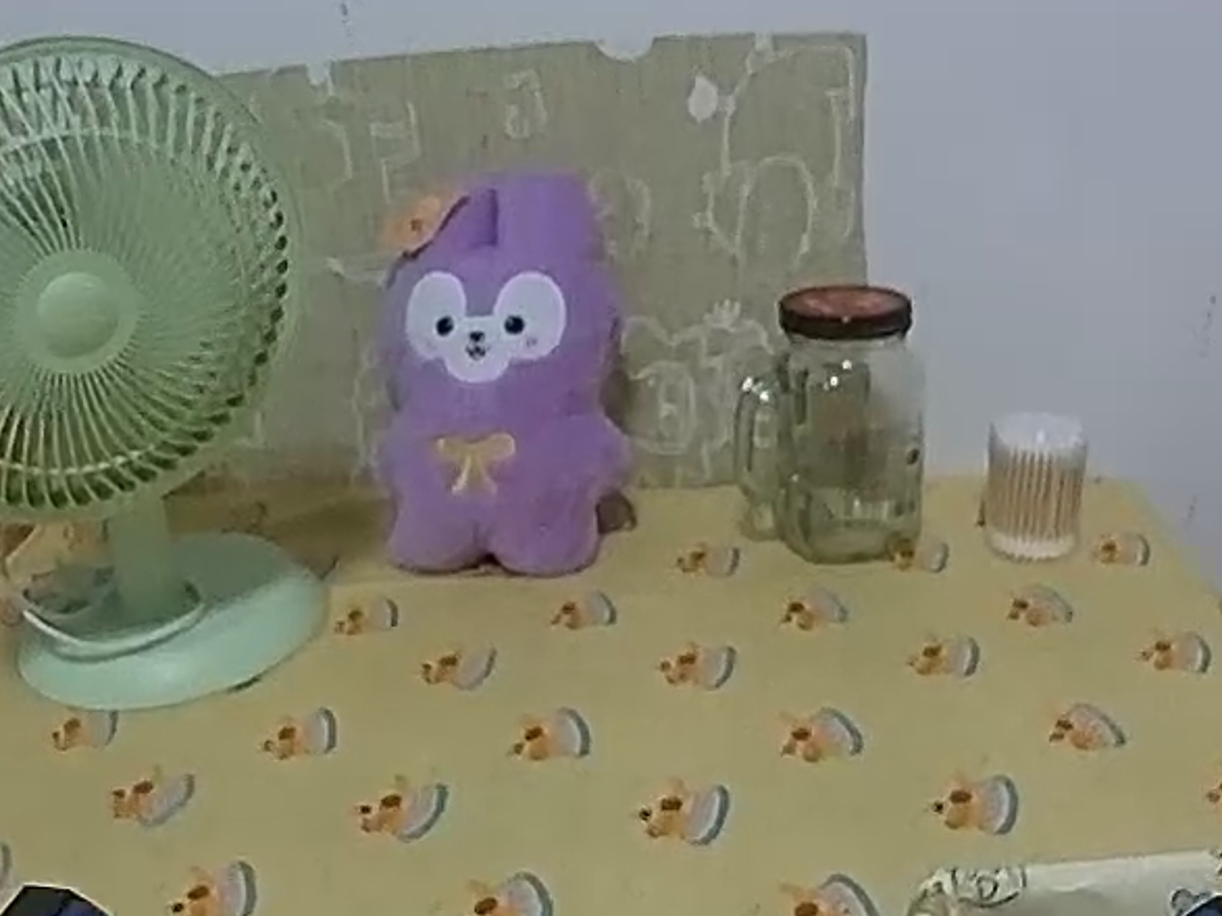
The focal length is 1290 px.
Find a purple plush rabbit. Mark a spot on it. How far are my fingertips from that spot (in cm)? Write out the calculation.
Where the fingertips would meet: at (650, 894), depth ≈ 12.9 cm
Purple plush rabbit: at (504, 452), depth ≈ 68.9 cm
Forward = object depth - fingertip depth = 68.9 - 12.9 = 56.0 cm
Right of the fingertips ≈ -7.4 cm
Down from the fingertips ≈ -8.4 cm
Total distance = √(forward² + right² + down²) = √(56.0² + (-7.4)² + (-8.4)²) = 57.1 cm
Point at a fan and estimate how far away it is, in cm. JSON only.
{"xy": [53, 282], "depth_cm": 47.3}
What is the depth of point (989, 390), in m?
0.785
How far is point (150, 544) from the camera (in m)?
0.643
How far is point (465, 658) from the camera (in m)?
0.637
